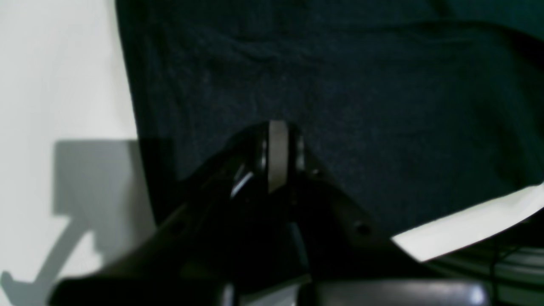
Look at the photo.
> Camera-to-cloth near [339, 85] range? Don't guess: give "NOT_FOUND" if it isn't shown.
136 mm
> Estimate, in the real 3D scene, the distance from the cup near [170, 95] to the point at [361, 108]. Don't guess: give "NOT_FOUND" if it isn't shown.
NOT_FOUND
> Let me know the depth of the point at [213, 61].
122 mm
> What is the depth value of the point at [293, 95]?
130 mm
